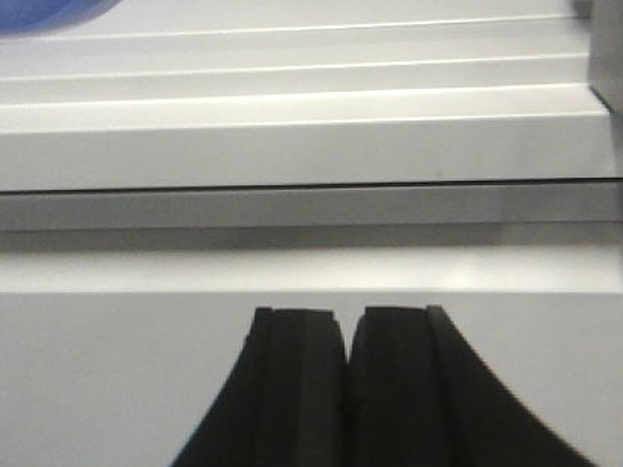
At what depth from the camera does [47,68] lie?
11.53 inches

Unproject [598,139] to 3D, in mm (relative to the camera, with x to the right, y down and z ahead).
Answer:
(92, -30, 234)

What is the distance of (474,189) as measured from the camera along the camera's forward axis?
25.3cm

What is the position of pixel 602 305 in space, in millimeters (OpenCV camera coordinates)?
(104, 25, 265)

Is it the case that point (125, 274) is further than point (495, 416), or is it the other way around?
point (125, 274)

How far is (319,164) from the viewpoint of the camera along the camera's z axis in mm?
251

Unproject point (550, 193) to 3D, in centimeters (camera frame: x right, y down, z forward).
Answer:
(8.2, -1.4, 25.0)

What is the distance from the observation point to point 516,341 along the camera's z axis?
0.907 feet

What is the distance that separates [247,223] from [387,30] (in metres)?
0.102

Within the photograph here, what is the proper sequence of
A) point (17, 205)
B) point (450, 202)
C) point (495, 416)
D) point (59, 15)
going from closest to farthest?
point (495, 416) < point (450, 202) < point (17, 205) < point (59, 15)

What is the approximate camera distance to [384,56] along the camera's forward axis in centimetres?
27.2

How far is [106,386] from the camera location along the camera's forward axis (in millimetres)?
315

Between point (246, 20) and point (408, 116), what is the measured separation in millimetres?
129

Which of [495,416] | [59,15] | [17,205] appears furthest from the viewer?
[59,15]

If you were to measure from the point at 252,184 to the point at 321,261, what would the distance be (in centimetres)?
4.2

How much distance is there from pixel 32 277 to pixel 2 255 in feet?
0.055

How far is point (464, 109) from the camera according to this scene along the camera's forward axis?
23.9 centimetres

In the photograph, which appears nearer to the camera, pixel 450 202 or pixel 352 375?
pixel 352 375

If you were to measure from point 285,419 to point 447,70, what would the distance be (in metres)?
0.189

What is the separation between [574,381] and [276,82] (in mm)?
159

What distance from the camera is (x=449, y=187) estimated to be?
0.254m

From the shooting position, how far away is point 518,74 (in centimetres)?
25.5

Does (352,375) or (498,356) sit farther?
(498,356)
